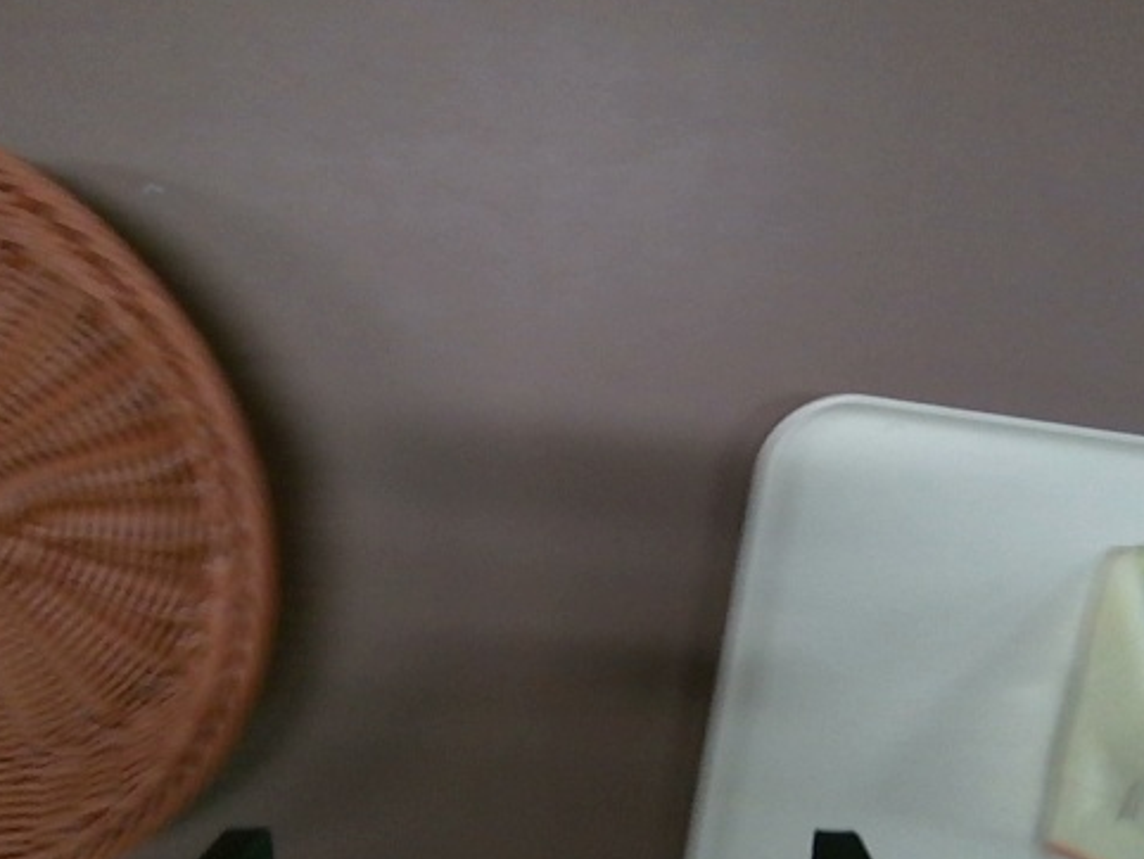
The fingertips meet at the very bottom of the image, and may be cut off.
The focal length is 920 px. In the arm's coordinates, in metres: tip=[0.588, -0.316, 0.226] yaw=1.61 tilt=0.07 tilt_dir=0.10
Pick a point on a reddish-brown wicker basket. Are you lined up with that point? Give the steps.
Reddish-brown wicker basket: at (20, 563)
Where the gripper would land: (583, 549)
Offset right in the image: about -0.227 m
Offset up in the image: about 0.000 m
Image right, in the arm's axes = (cos(yaw), sin(yaw)) = (cos(1.61), sin(1.61)) = (-0.039, 0.999)
Image up, in the arm's axes = (-sin(yaw), cos(yaw)) = (-0.999, -0.039)
Move = offset right * image right + offset up * image up = -0.227 * (-0.039, 0.999) + 0.000 * (-0.999, -0.039) = (0.009, -0.227) m
New position = tip + move = (0.588, -0.316) + (0.009, -0.227) = (0.597, -0.543) m
Distance to move = sqrt(0.009^2 + (-0.227)^2) = 0.227 m
Lined up (within 0.02 m)? 0.227 >= 0.02, so no
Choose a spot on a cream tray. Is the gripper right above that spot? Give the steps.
Cream tray: at (874, 634)
Where the gripper would land: (583, 549)
Offset right in the image: about 0.123 m
Offset up in the image: about -0.039 m
Image right, in the arm's axes = (cos(yaw), sin(yaw)) = (cos(1.61), sin(1.61)) = (-0.039, 0.999)
Image up, in the arm's axes = (-sin(yaw), cos(yaw)) = (-0.999, -0.039)
Move = offset right * image right + offset up * image up = 0.123 * (-0.039, 0.999) + (-0.039) * (-0.999, -0.039) = (0.034, 0.124) m
New position = tip + move = (0.588, -0.316) + (0.034, 0.124) = (0.622, -0.192) m
Distance to move = sqrt(0.034^2 + 0.124^2) = 0.129 m
Lined up (within 0.02 m)? 0.129 >= 0.02, so no
